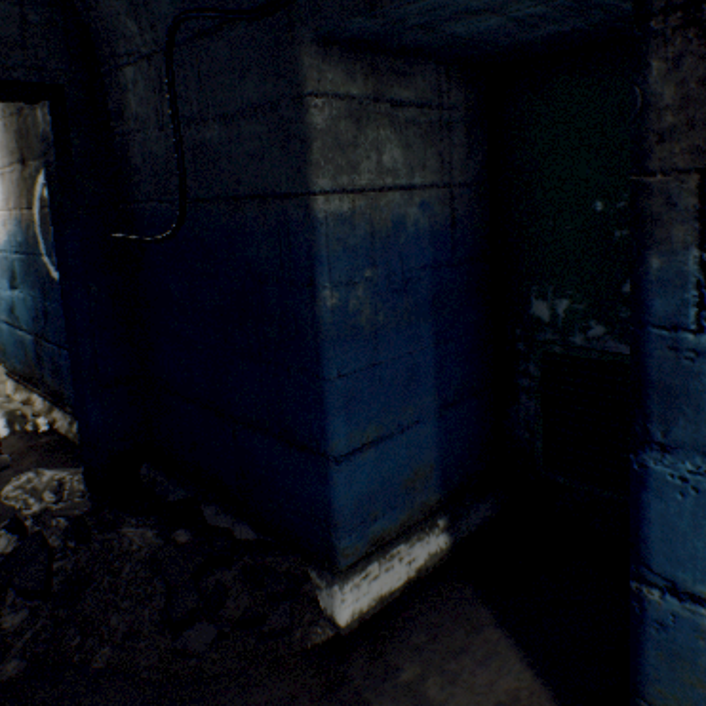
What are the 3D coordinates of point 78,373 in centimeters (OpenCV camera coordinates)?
(-144, 9, 330)

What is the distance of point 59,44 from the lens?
2899 mm

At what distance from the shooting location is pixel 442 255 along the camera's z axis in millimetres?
2595

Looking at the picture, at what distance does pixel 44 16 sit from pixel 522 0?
7.87 ft

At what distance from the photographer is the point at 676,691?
1.54 meters

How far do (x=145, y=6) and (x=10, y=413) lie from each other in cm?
332

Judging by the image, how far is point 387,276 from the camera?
7.80ft

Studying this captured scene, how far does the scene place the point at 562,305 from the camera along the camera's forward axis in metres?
2.63

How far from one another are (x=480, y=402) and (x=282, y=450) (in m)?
0.98

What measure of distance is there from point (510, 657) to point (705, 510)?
1.09 metres

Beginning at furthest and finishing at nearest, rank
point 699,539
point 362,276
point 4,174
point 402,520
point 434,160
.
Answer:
1. point 4,174
2. point 402,520
3. point 434,160
4. point 362,276
5. point 699,539

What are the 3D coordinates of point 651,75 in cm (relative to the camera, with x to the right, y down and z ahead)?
(64, -59, 121)

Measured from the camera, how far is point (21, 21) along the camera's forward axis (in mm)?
2771

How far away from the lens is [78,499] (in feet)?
11.5

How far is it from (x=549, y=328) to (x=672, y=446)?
137 cm

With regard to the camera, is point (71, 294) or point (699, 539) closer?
point (699, 539)

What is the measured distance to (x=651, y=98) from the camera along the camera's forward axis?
1.22 meters

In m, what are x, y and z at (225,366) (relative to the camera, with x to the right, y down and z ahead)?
(-0.57, 0.04, 2.78)

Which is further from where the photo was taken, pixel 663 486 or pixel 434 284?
pixel 434 284

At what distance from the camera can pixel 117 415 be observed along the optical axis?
3.46 meters

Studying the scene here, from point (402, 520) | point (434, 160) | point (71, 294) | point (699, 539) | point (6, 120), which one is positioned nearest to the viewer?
point (699, 539)

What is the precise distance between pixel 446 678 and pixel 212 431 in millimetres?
1472
